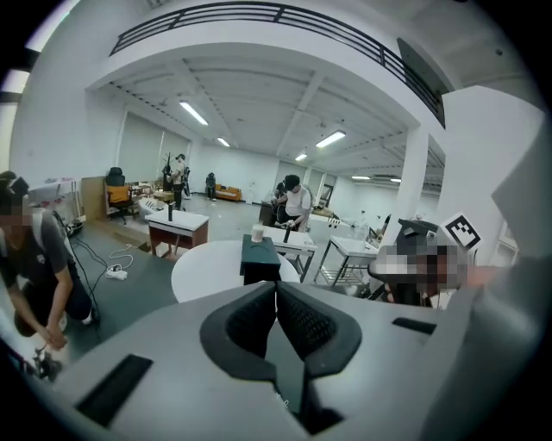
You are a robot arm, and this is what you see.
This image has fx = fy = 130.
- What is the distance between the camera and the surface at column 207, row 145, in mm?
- 5033 millimetres.
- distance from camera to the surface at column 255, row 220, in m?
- 4.434 metres.
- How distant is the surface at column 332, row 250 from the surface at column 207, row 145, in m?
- 6.395 metres.
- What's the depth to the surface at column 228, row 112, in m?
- 2.696 metres.
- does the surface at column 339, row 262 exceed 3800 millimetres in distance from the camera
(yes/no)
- No.
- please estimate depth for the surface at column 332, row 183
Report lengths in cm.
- 582.4 centimetres.
